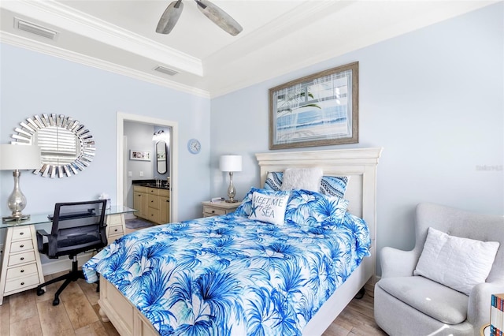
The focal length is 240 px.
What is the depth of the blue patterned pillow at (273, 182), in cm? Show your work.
Edge pixels: (264, 181), (282, 181)
Real span ≈ 23.2 cm
Span in pixels = 282 - 264 = 18 px
Depth = focal length * real span / span in pixels = 240 * 23.2 / 18 = 309.3 cm
